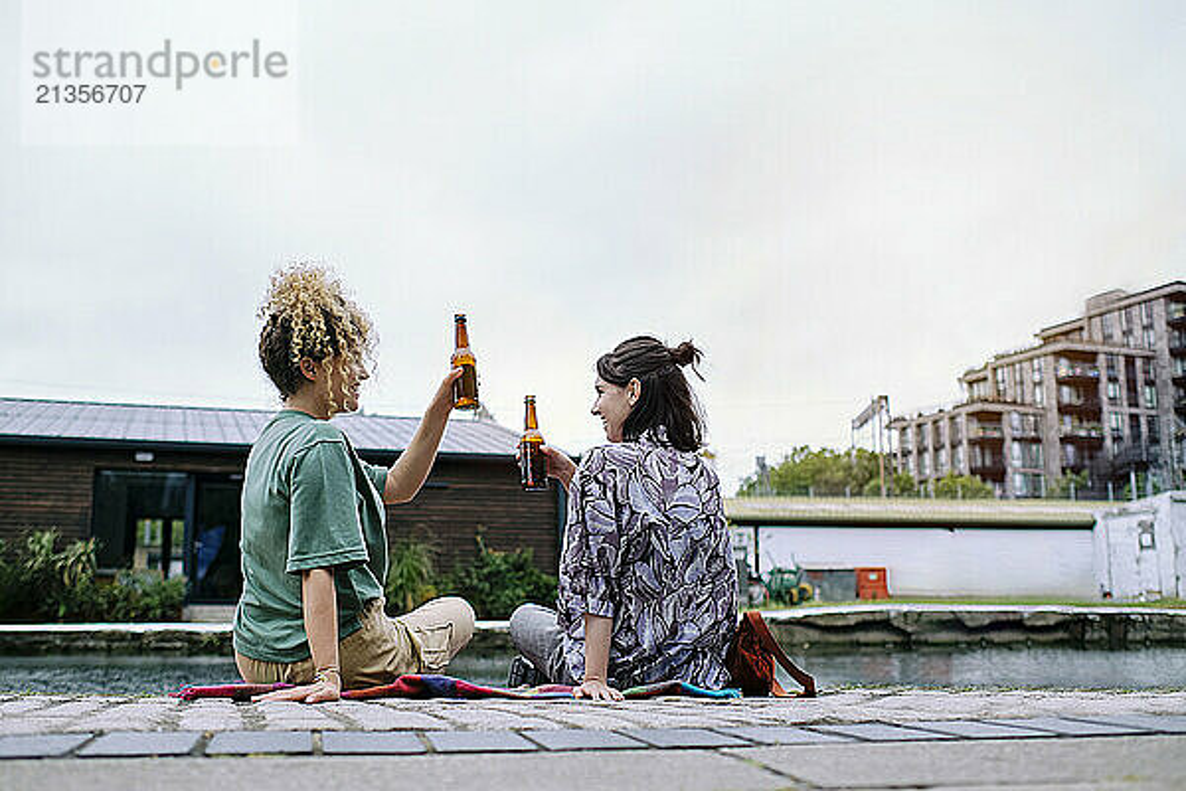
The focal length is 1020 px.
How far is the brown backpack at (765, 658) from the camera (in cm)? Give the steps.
Endpoints: (743, 612), (813, 697)
Real size ≈ 33.9 cm
Apparent size = √((813 - 743)² + (697 - 612)²) = 110 px
Depth = focal length × real size / apparent size = 1020 × 33.9 / 110 = 314.3 cm
